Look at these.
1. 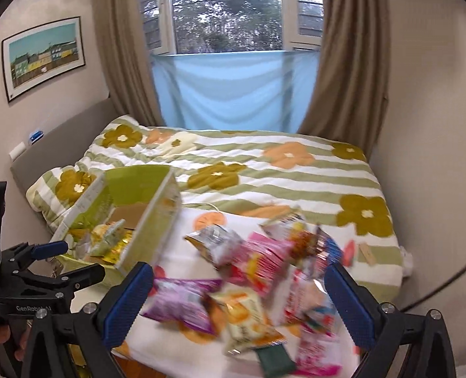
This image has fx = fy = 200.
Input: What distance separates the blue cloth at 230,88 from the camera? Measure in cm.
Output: I'd say 136.9 cm.
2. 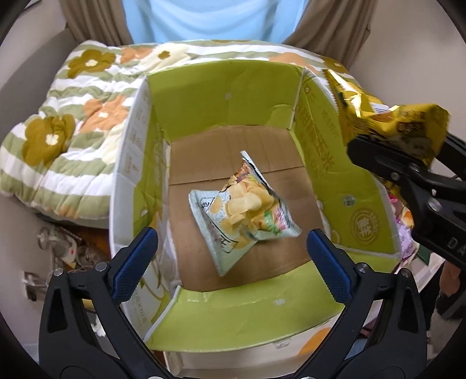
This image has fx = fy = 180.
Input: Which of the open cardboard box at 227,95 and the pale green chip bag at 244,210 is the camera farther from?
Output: Probably the open cardboard box.
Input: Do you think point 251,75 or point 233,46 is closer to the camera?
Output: I'd say point 251,75.
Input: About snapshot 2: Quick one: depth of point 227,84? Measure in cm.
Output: Point 227,84 sits about 23.7 cm away.
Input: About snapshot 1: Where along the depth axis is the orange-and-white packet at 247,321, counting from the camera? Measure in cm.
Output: I'd say 24.9 cm.
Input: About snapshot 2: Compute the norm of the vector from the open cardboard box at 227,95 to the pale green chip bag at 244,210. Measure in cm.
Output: Roughly 18.0 cm in a straight line.
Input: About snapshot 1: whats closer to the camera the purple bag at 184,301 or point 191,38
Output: The purple bag at 184,301 is closer to the camera.
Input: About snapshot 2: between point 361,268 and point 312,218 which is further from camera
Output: It would be point 312,218.
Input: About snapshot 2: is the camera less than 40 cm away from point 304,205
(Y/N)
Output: Y.
